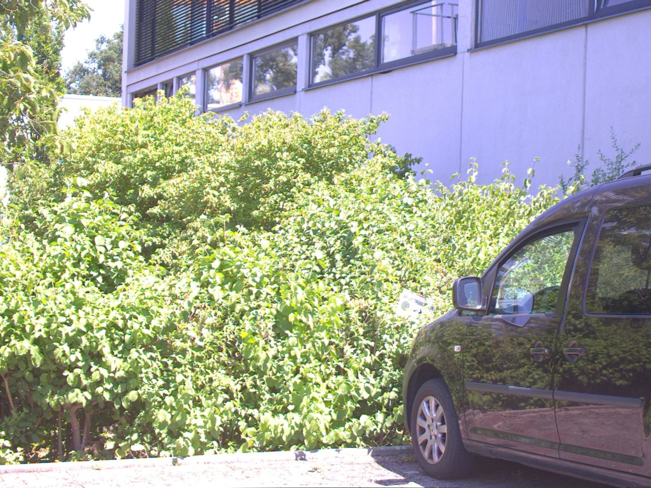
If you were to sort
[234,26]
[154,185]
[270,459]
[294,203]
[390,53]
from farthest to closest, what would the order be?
[234,26]
[154,185]
[390,53]
[294,203]
[270,459]

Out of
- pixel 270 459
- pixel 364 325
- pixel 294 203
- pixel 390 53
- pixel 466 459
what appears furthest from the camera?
pixel 390 53

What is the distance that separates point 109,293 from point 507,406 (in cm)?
280

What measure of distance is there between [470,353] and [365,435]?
1373mm

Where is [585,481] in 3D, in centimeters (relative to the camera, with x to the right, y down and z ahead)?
(131, 119, 703)

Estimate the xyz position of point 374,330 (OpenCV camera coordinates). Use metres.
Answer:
(0.34, 0.60, 9.78)

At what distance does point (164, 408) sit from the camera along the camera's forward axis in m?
8.89

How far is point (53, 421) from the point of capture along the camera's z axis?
8.77 metres

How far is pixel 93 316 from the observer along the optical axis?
859 centimetres

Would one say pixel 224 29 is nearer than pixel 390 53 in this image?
No

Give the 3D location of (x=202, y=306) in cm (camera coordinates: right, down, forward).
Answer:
(-79, 40, 894)

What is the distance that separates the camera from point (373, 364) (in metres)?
9.64

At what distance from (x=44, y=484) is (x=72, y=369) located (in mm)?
742

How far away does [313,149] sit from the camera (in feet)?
54.6

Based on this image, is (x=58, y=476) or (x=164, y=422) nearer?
(x=58, y=476)

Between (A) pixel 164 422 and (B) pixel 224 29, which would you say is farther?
(B) pixel 224 29

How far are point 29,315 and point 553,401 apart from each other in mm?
3193

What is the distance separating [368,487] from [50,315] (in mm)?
2184

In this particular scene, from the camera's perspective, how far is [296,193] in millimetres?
17218

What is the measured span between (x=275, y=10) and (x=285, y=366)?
56.4 ft

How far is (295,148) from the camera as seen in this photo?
16.4 meters

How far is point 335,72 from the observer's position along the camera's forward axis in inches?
928

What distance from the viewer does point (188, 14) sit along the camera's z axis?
30.8 m
